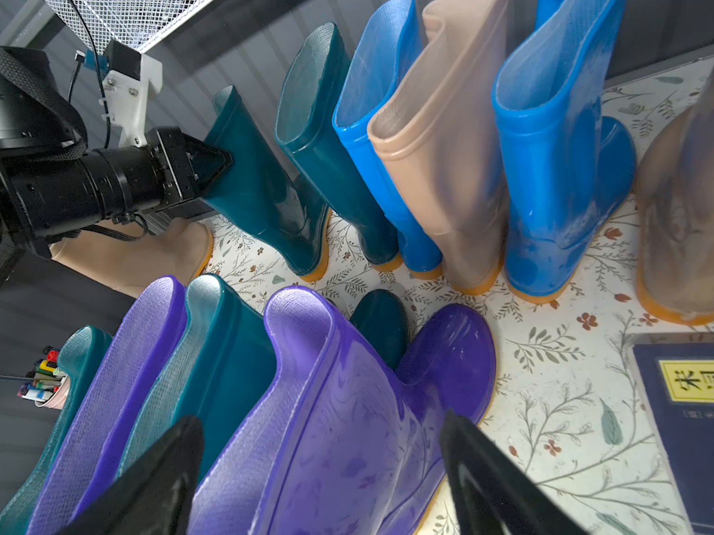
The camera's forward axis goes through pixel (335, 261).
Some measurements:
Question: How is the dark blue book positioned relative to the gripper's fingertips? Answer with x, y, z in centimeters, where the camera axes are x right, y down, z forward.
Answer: (29.6, 6.0, 15.6)

